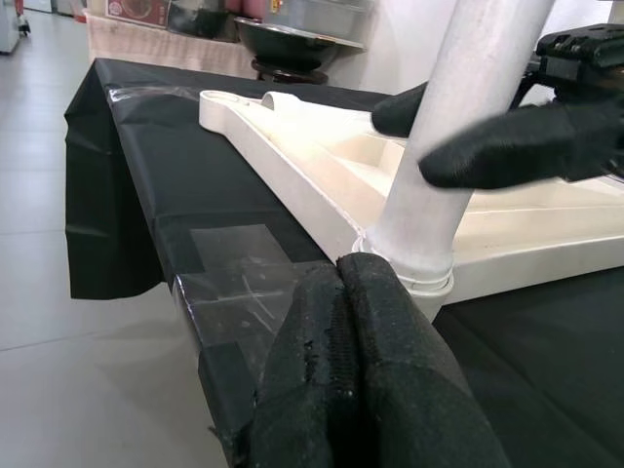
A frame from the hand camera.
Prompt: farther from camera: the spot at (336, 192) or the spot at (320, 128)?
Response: Between the spot at (320, 128) and the spot at (336, 192), the one that lies farther from the camera is the spot at (320, 128).

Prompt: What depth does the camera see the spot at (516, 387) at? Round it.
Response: The camera is separated from the spot at (516, 387) by 0.19 metres.

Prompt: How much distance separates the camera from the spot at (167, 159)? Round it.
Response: The z-distance from the camera to the spot at (167, 159) is 0.33 metres.

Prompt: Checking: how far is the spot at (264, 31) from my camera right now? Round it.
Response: Along the camera's viewing axis, the spot at (264, 31) is 1.02 metres out.

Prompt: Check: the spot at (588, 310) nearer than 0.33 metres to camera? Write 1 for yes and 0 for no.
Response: 1

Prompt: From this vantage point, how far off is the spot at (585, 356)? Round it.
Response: The estimated depth of the spot at (585, 356) from the camera is 0.22 metres.

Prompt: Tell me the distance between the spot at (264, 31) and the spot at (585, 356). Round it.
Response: Taking depth into account, the spot at (264, 31) and the spot at (585, 356) are 1.03 metres apart.

